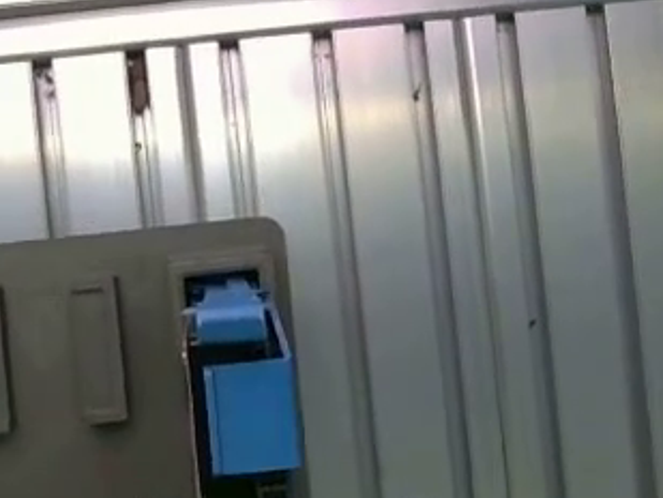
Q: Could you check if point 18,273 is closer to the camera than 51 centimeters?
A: Yes
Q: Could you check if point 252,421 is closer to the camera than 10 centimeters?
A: No
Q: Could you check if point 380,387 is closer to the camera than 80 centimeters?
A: Yes
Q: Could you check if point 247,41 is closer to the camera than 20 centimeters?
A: No
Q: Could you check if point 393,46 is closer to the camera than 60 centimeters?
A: Yes
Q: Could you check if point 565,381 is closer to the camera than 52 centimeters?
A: Yes
